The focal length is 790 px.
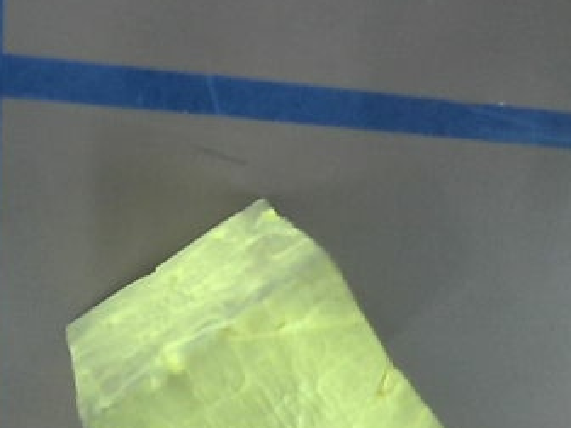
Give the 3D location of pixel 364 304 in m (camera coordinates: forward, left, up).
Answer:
(0.220, -0.022, -0.025)

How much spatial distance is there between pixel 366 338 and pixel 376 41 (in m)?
0.083

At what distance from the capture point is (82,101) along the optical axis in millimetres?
187

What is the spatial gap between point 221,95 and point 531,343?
0.393 ft

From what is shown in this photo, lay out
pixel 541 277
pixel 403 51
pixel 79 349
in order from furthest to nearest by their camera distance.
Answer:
pixel 541 277 > pixel 403 51 > pixel 79 349

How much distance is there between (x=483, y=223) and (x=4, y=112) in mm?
131

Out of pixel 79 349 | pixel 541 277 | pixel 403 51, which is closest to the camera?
pixel 79 349

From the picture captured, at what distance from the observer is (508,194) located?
22.4 centimetres

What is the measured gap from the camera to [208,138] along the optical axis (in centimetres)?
19.7

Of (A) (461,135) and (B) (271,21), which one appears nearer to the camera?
(B) (271,21)

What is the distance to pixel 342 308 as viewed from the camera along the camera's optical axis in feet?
0.503

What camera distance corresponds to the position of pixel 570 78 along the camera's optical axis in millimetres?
220

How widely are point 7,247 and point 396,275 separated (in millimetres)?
104

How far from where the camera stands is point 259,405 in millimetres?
153

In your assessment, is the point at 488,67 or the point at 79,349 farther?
the point at 488,67

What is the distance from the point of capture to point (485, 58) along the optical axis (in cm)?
21.2

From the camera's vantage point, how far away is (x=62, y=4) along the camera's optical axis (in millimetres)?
181

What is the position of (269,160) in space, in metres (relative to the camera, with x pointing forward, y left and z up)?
(0.203, 0.004, 0.014)

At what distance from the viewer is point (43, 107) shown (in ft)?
0.608

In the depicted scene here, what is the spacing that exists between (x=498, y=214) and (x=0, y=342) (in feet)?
0.456

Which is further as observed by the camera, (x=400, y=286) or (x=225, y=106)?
(x=400, y=286)

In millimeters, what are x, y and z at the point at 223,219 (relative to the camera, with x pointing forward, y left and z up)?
(203, 16, -2)
